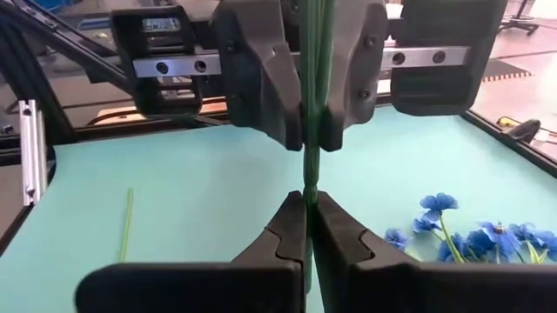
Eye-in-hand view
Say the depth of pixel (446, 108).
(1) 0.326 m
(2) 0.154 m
(2) 0.154 m

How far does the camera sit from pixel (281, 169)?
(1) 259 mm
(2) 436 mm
(2) 436 mm

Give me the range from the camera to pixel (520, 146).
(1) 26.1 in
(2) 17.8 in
(2) 17.8 in

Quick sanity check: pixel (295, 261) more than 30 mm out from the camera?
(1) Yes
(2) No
(1) Yes

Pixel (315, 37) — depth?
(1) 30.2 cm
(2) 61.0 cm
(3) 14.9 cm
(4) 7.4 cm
(4) 7.4 cm

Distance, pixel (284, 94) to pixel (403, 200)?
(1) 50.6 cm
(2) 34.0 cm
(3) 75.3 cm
(2) 34.0 cm

